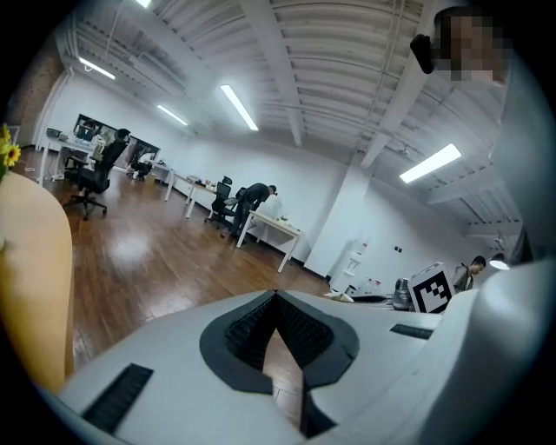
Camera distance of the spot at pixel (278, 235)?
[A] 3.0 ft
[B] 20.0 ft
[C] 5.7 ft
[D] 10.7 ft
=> D
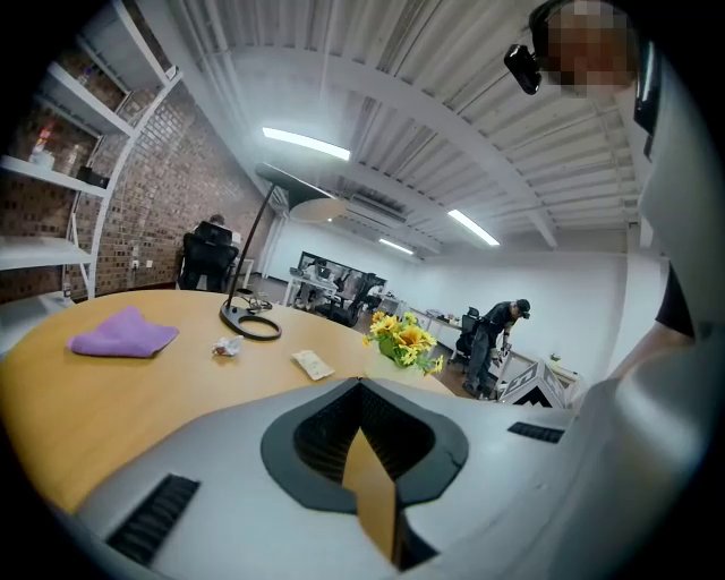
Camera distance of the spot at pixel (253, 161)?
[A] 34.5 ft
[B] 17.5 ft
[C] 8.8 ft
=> C
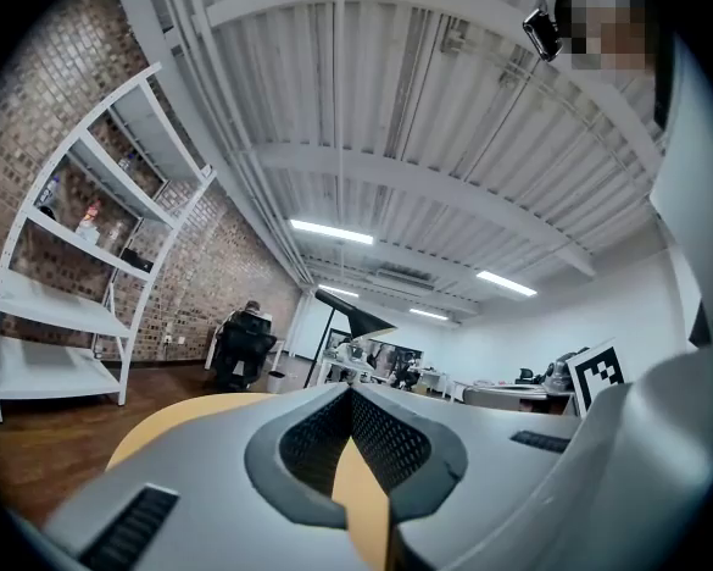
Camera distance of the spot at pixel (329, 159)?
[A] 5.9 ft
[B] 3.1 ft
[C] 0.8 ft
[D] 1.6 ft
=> A
